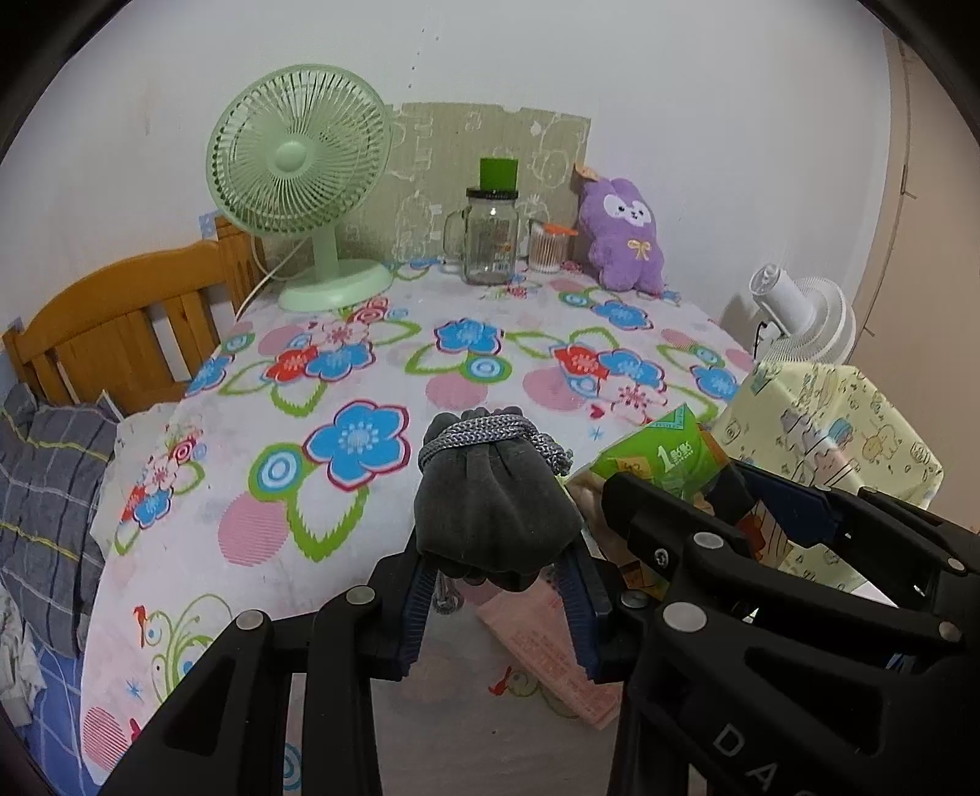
Which way should the green fan slide to get closer to the centre of the photo, left or right? Answer: right
Which one is the better candidate to be covered up by placing the other over it, the purple plush or the black fabric at (495,515)? Answer: the black fabric
Moving leftward in the image from the green fan, is the gripper heading away from or toward the purple plush? Answer: away from
Suppose we store range-from-camera for the purple plush and the green fan. Which gets the maximum of the two ranges, the green fan or the purple plush? Answer: the purple plush
Rebuilding this photo as paper cutout layers, should the purple plush be placed in front of the green fan? Answer: no
